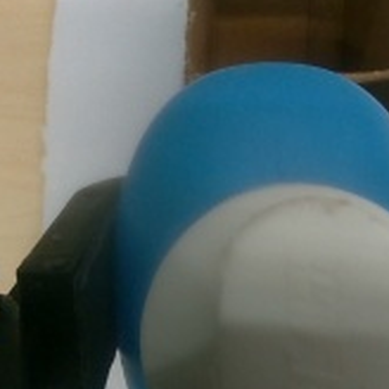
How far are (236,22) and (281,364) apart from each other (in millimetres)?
350

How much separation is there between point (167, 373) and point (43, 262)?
0.024m

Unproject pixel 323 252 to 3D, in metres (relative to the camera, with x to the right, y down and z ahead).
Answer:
(0.016, 0.007, 0.062)

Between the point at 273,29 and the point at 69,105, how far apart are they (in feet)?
0.548

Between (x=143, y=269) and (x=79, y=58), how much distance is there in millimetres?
355

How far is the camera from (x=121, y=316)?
85 mm

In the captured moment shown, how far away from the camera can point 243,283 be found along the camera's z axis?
0.061 metres

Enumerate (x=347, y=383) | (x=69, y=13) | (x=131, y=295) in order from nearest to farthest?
1. (x=347, y=383)
2. (x=131, y=295)
3. (x=69, y=13)

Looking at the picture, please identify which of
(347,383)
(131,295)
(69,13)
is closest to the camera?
(347,383)

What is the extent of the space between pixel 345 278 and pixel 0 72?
1.366ft

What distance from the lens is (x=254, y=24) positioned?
37.6 centimetres

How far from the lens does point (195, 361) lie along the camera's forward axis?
0.062 metres

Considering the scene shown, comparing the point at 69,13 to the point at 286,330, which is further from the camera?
the point at 69,13

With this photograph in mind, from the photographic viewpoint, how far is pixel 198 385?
6.2 centimetres

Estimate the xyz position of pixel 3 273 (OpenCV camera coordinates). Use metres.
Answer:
(-0.155, 0.065, 0.428)

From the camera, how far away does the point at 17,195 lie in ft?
1.391

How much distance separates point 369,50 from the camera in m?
0.287

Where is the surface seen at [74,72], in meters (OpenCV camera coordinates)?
(-0.093, -0.096, 0.405)

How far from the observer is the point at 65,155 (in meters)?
0.406

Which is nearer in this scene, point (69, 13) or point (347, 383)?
point (347, 383)

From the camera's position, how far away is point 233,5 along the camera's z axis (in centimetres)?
37.6

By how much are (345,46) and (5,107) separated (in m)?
0.270
